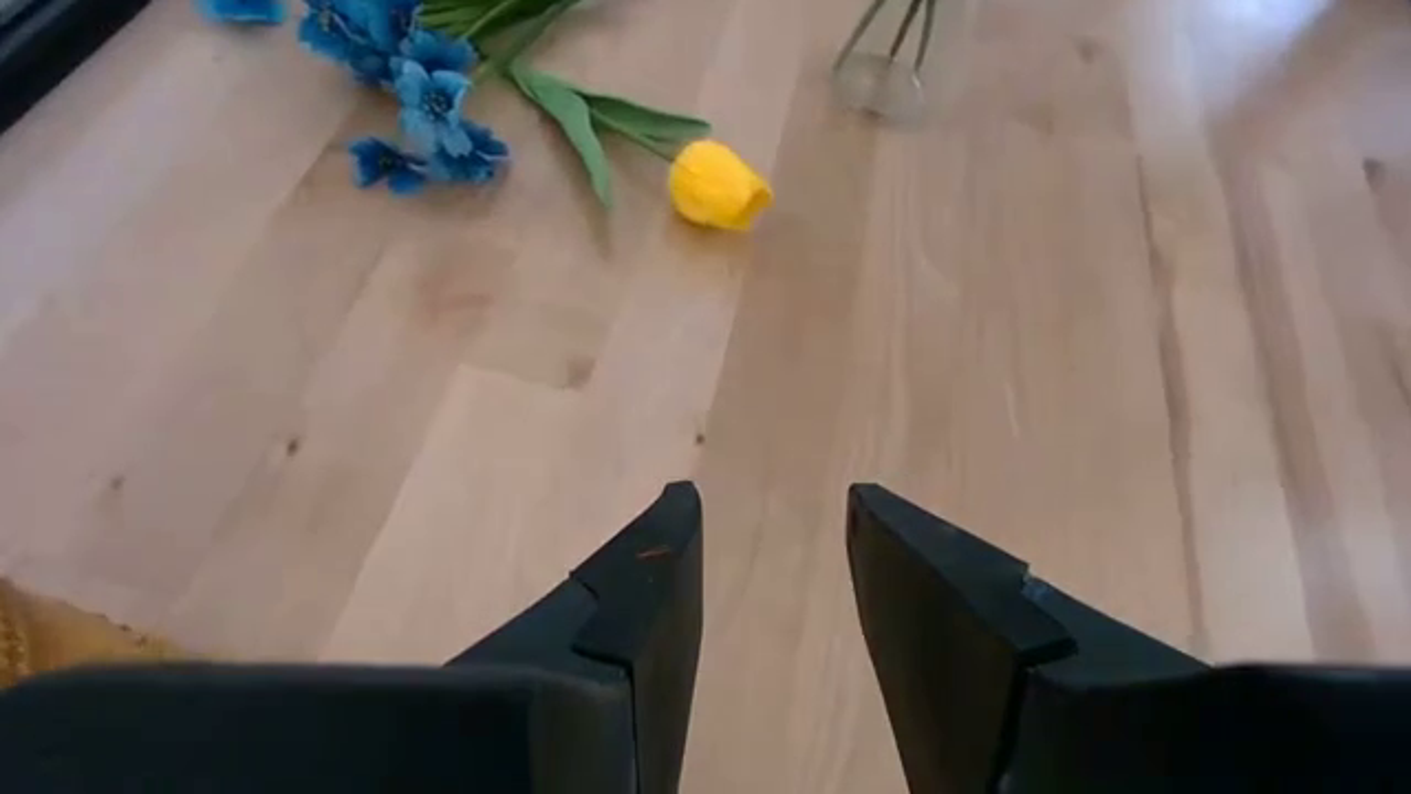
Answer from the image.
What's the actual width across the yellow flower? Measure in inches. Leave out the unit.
1.6

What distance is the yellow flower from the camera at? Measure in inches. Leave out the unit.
11.4

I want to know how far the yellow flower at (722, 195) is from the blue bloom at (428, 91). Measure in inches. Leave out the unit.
4.7

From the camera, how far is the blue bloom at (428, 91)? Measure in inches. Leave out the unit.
10.8

